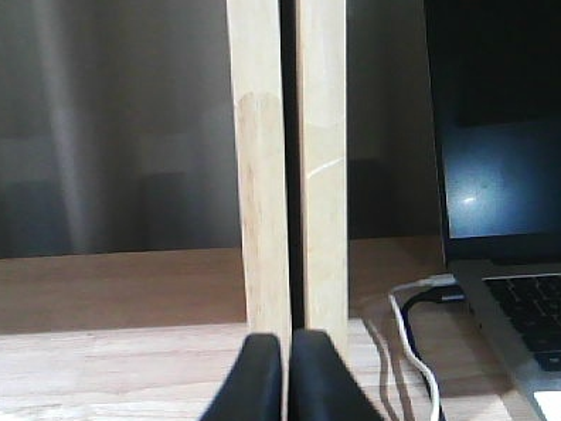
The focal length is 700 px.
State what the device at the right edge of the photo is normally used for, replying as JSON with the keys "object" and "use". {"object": "laptop", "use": "computing tasks such as typing, browsing and running programs"}
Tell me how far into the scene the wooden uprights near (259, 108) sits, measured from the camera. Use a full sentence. Relative to the camera, the wooden uprights near (259, 108) sits at a depth of 24.6 cm.
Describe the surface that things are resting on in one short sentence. Things are resting on a flat, light wood-grain surface.
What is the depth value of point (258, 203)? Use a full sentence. Point (258, 203) is at a depth of 25.8 cm.
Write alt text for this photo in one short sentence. A dark gripper points toward two pale wooden uprights, with an open laptop and cables to the right.
